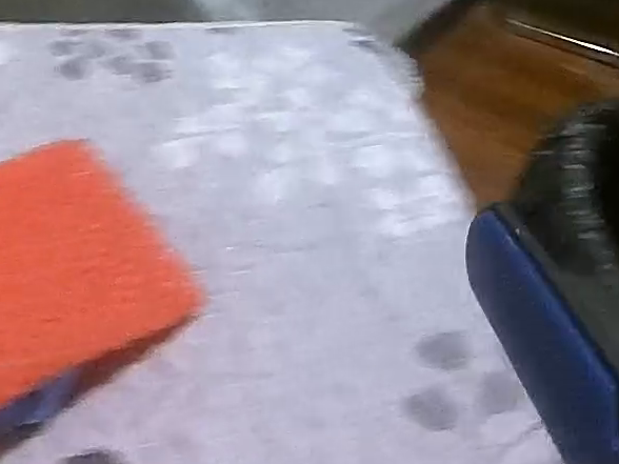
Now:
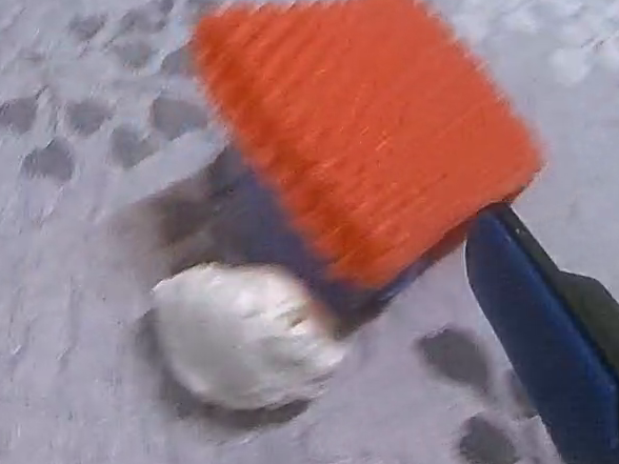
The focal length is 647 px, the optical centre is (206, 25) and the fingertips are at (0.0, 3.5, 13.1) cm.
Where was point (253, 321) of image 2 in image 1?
out of view
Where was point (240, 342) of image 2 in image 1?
out of view
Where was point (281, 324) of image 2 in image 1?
out of view
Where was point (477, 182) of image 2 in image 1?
[122, 328]
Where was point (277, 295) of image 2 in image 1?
out of view
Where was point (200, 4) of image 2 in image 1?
out of view
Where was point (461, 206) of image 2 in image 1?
[102, 349]
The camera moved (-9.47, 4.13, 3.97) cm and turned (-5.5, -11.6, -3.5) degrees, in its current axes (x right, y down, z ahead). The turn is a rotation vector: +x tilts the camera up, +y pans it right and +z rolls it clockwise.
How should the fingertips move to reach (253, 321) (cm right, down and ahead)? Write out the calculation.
In image 1: out of view, so can't triangulate
Depth by eye ≈ 16.7 cm
Right of the camera ≈ 1.3 cm
Down from the camera ≈ 8.3 cm
Offset = (right, down, depth) − fingertips = (1.3, 8.3, 16.7) − (0.0, 3.5, 13.1) = (1.3, 4.8, 3.6) cm
If I closed now, would that point be between the fingertips? no
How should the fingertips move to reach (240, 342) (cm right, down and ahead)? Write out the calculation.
In image 1: out of view, so can't triangulate
Depth by eye ≈ 16.7 cm
Right of the camera ≈ 1.0 cm
Down from the camera ≈ 9.0 cm
Offset = (right, down, depth) − fingertips = (1.0, 9.0, 16.7) − (0.0, 3.5, 13.1) = (1.0, 5.5, 3.6) cm
If I closed now, would that point be between the fingertips? no
